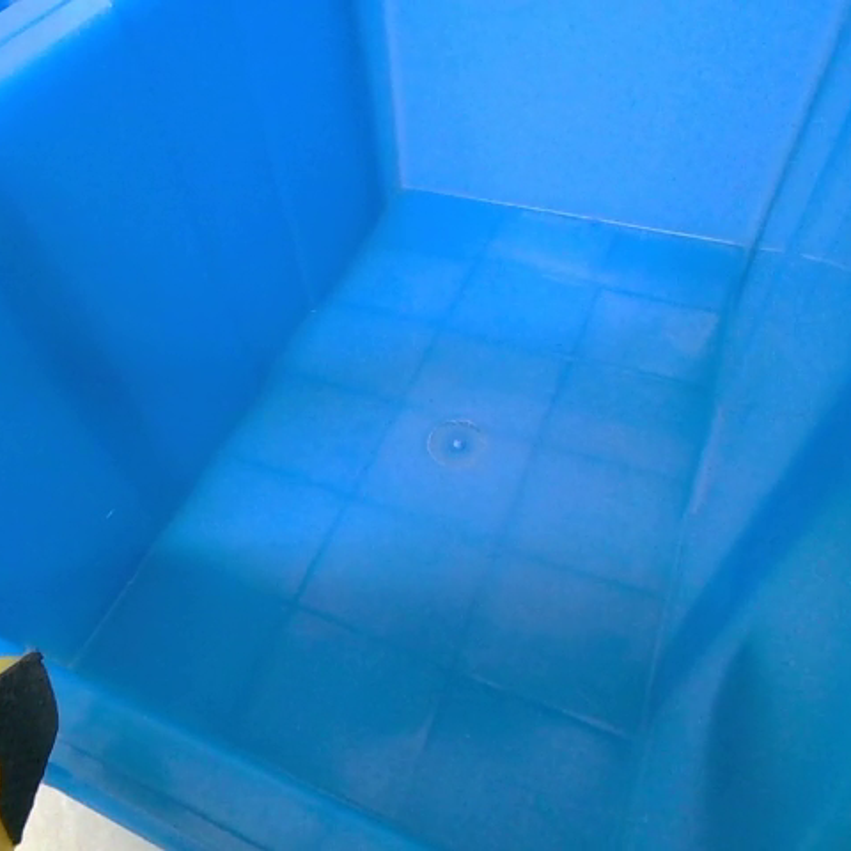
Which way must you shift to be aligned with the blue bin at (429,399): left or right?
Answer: right
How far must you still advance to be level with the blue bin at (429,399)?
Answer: 4.8 in
